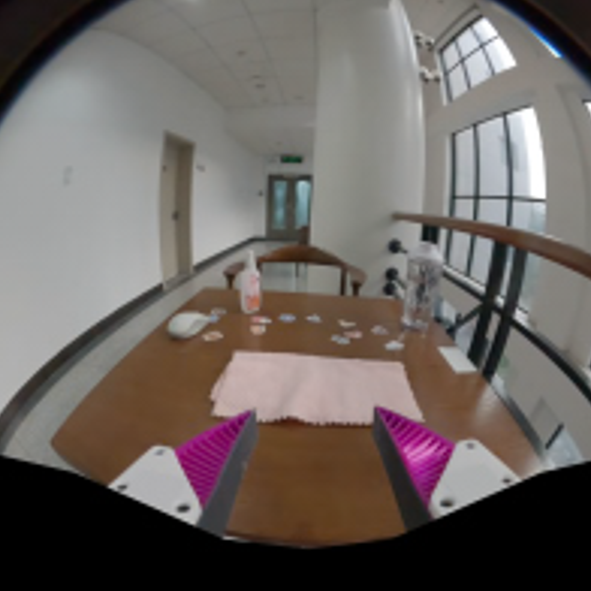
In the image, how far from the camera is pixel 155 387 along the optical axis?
13.85 inches

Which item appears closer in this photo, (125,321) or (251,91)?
(125,321)

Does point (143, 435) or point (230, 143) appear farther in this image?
point (230, 143)

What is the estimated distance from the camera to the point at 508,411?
286 mm

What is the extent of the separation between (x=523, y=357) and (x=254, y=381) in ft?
11.127

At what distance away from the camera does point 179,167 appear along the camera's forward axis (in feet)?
11.049

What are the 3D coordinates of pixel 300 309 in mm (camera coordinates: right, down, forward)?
(12, 35, 688)

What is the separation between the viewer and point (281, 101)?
4.024m

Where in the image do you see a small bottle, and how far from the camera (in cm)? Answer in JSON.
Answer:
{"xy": [251, 284], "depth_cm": 62.0}

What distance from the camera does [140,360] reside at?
16.40 inches

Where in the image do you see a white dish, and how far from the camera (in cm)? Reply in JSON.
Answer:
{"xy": [188, 324], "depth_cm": 50.5}

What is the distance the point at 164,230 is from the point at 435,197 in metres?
5.952

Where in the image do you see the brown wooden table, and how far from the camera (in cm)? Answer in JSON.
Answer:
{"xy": [137, 396], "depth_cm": 32.5}

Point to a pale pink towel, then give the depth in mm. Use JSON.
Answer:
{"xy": [312, 384], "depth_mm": 381}

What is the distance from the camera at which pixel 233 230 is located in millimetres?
5686

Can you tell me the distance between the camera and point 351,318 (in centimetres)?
64.3

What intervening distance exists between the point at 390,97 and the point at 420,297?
1628 millimetres

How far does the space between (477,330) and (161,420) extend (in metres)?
0.772

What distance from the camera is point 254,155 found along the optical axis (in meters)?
6.641

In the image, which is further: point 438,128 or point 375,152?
point 438,128

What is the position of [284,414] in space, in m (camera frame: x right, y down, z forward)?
(-0.015, 0.152, 0.316)
